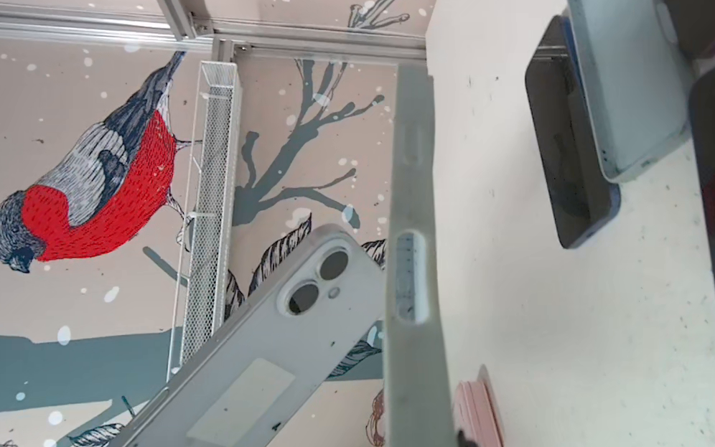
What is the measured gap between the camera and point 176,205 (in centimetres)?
83.3

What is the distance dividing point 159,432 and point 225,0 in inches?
29.56

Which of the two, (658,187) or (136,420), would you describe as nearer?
(136,420)

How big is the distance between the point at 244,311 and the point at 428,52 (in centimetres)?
72.4

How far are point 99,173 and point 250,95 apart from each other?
258mm

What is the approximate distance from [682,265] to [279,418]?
204 millimetres

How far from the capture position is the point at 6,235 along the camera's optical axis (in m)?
0.811

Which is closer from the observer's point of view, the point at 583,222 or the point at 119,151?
the point at 583,222

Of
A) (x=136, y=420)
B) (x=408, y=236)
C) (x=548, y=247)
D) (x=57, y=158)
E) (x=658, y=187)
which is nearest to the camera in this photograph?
(x=408, y=236)

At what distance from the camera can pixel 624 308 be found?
0.264 m

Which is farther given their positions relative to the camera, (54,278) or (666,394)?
(54,278)

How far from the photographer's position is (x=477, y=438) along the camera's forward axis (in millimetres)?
478

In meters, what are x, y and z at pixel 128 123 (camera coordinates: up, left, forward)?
(0.157, 0.366, 0.854)

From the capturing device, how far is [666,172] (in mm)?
224

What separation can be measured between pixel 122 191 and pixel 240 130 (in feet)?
0.656

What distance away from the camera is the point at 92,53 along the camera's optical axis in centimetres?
87.0

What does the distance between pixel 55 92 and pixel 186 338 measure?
437 millimetres

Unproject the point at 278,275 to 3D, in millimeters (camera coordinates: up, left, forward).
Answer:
(-19, 30, 206)

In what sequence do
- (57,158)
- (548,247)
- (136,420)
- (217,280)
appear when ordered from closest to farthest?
(136,420) < (548,247) < (217,280) < (57,158)

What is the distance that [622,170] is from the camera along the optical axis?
261 mm

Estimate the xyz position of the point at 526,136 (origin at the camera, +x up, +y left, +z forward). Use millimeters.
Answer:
(71, -148, 401)

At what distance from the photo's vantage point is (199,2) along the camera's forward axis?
2.687 ft

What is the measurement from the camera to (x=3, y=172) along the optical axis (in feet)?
2.715
